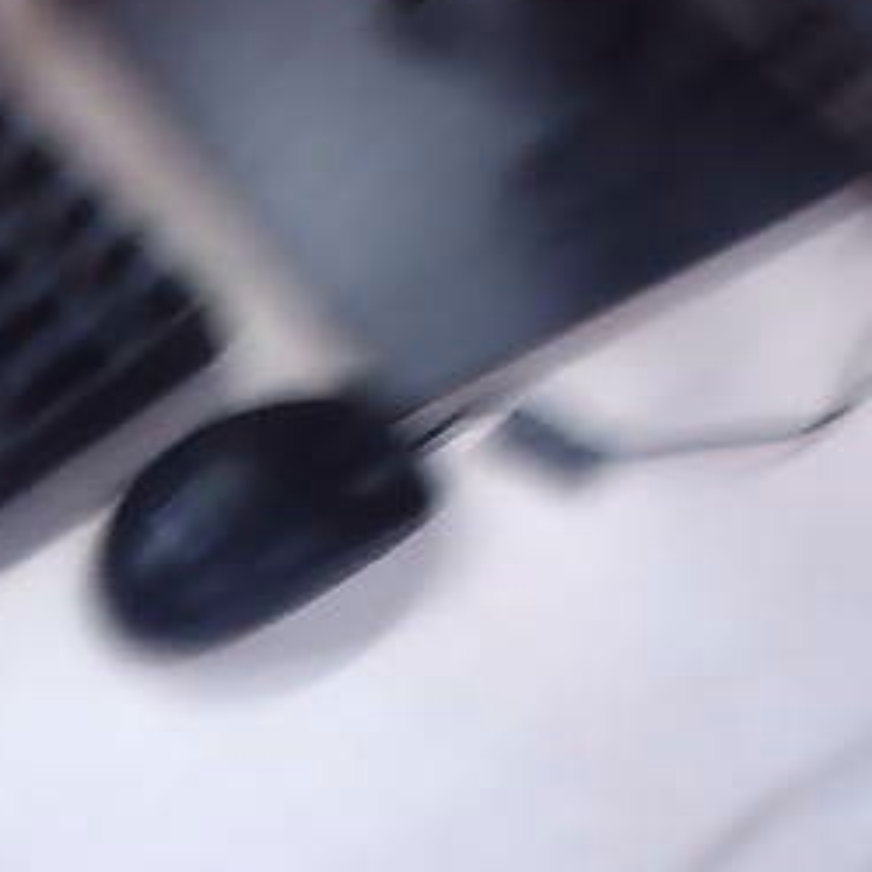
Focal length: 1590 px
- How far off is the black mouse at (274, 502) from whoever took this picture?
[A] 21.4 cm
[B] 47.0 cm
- [B]
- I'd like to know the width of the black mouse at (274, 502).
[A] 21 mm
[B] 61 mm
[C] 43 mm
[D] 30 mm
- [B]
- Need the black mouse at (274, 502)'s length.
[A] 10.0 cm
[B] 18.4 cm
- [A]
